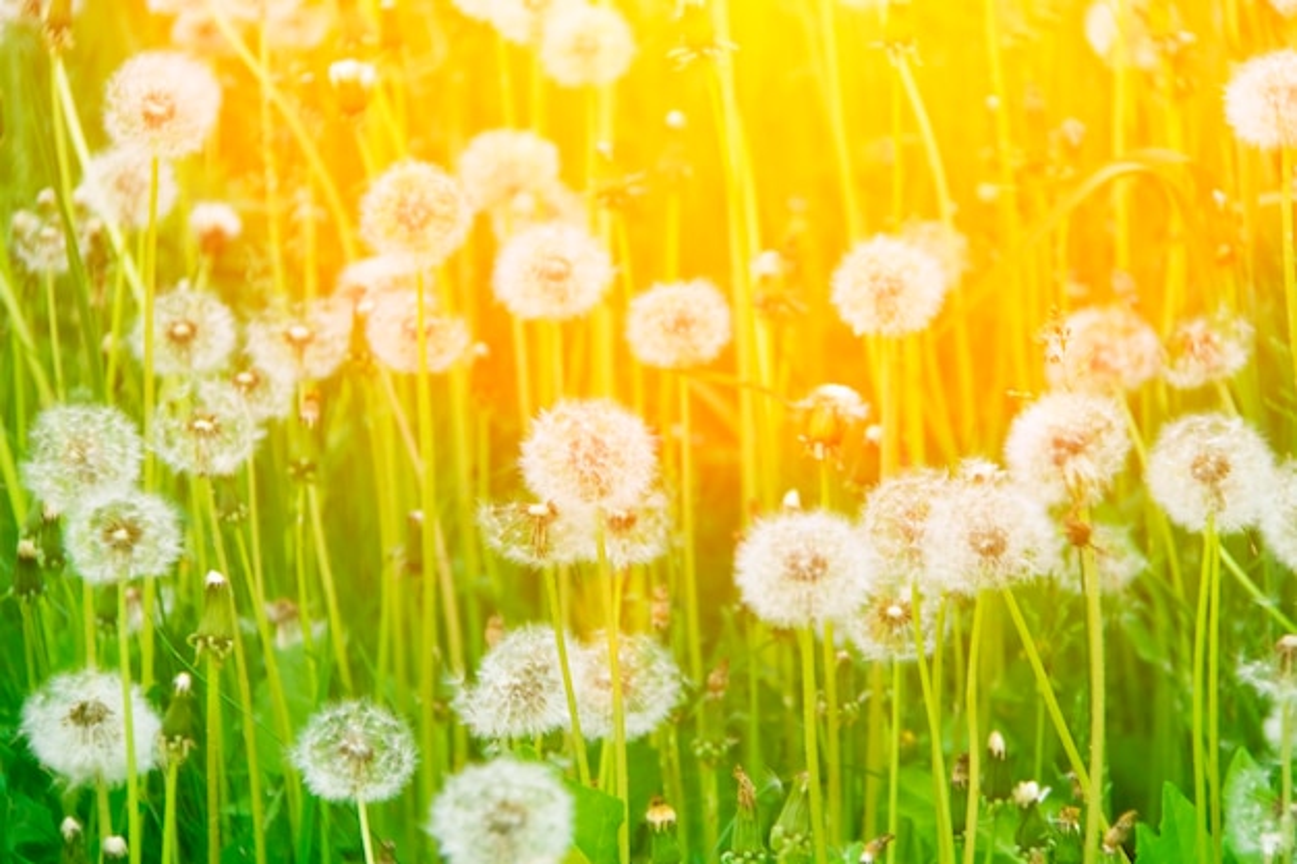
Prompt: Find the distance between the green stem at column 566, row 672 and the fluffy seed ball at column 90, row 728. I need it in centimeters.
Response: 16 centimeters.

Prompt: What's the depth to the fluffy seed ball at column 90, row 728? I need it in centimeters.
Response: 89 centimeters.

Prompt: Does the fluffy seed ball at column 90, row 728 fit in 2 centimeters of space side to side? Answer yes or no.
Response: No.

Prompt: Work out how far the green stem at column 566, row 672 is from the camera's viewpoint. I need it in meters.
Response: 0.86 meters.

